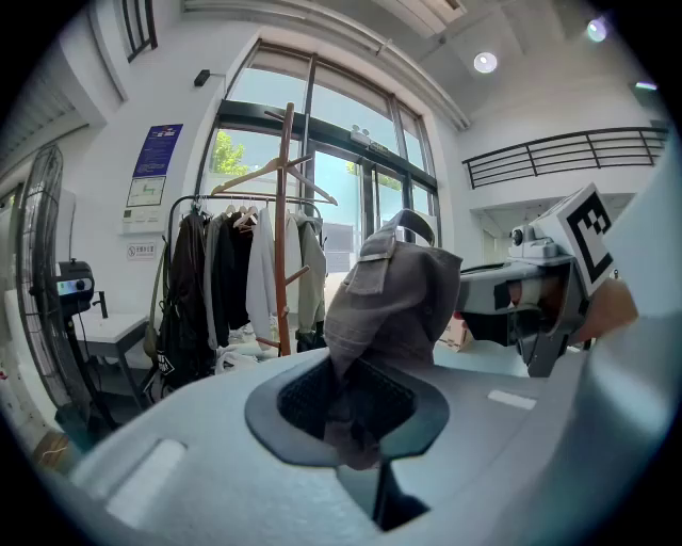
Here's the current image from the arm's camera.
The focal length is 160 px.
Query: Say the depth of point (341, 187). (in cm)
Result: Roughly 159.7 centimetres.
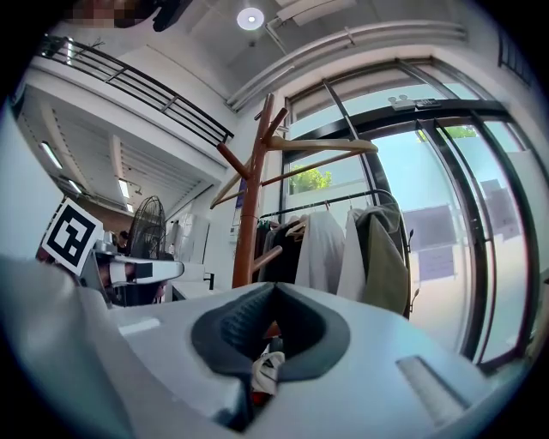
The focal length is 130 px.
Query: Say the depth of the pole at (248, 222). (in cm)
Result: Roughly 21.3 centimetres.
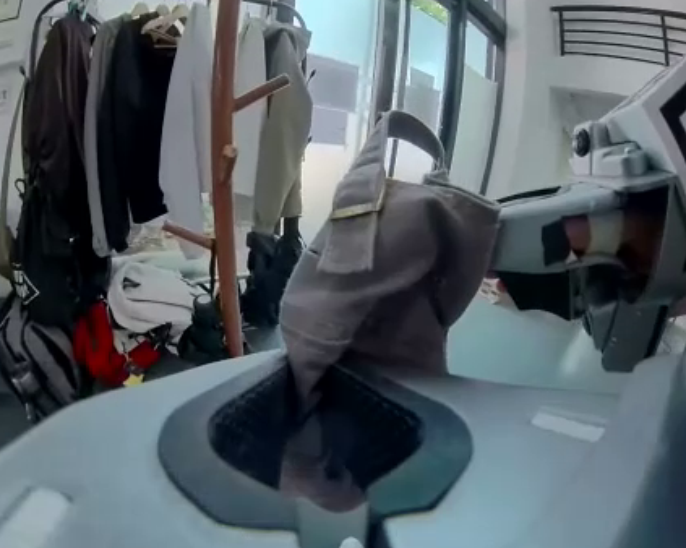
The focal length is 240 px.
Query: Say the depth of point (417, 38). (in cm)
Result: Roughly 121.0 centimetres.
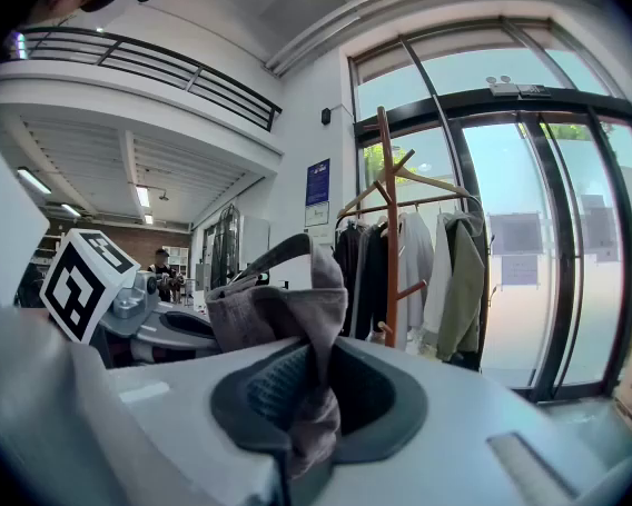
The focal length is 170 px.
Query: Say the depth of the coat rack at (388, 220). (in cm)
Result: Roughly 45.8 centimetres.
